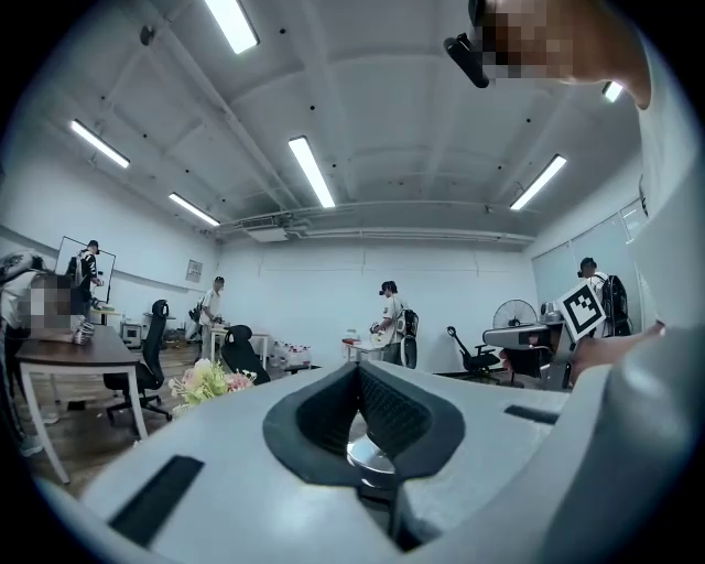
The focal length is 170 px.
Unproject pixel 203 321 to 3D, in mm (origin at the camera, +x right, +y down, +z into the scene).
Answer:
(-2697, 740, 2340)

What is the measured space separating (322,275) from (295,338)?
1.482 m

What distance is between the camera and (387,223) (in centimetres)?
363.6

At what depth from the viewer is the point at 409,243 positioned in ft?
11.564

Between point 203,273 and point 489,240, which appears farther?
point 203,273

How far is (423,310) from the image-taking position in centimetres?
314.2

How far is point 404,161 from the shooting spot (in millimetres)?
2557

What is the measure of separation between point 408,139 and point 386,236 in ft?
5.784

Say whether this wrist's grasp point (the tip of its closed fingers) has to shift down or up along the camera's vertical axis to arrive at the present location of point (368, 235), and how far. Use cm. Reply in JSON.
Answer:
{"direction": "up", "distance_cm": 93.9}

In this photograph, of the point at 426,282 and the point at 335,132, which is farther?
the point at 426,282

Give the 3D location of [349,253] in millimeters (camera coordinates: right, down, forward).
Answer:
(-88, -581, 3661)

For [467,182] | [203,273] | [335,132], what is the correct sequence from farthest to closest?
[203,273]
[467,182]
[335,132]

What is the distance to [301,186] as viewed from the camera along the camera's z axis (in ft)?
9.994

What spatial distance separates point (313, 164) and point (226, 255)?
4.239 m

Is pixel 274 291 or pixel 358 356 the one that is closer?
pixel 358 356

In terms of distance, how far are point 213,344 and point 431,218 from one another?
494.1cm

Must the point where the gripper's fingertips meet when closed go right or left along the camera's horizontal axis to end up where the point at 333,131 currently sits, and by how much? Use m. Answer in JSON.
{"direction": "left", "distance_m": 0.316}

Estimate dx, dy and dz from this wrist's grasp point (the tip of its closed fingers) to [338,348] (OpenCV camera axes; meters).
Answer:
(-0.308, 1.327, 3.077)

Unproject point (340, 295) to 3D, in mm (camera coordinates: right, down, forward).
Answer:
(-267, 331, 3451)

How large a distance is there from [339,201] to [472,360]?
4.122m

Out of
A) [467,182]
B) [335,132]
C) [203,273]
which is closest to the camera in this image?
[335,132]

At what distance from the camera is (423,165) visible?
8.537ft

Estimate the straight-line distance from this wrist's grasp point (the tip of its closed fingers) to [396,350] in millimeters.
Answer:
2380

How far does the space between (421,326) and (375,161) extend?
10.553 feet

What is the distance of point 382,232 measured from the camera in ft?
10.264

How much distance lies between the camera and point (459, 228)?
131.57 inches

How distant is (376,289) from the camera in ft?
11.085
